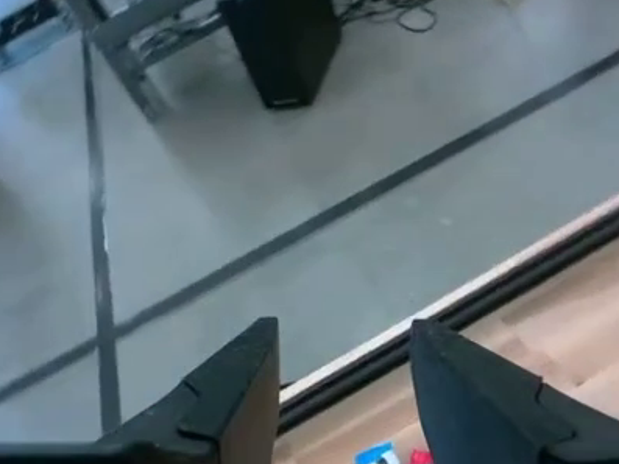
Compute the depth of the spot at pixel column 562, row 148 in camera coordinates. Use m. Approximately 1.716 metres
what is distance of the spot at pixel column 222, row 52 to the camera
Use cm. Approximately 307.7 centimetres
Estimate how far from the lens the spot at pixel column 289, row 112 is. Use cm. Approximately 244.4 centimetres
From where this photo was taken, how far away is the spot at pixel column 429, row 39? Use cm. Approximately 245.2 centimetres
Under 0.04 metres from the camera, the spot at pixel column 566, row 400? No
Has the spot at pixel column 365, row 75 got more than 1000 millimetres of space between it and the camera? Yes
